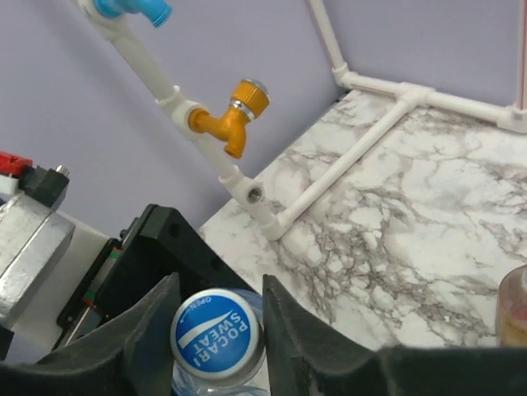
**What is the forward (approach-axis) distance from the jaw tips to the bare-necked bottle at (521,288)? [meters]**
around 0.083 meters

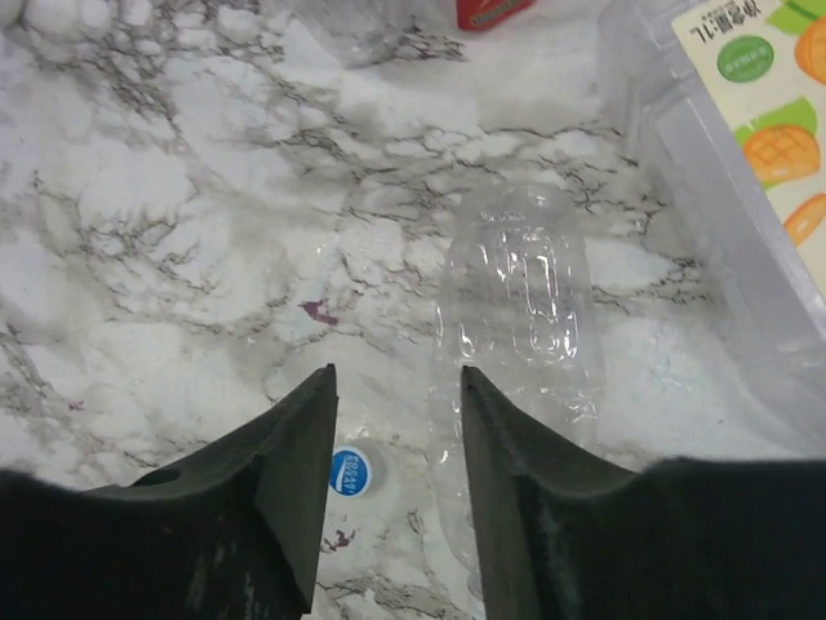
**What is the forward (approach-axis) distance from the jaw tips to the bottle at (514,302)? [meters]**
around 0.098 meters

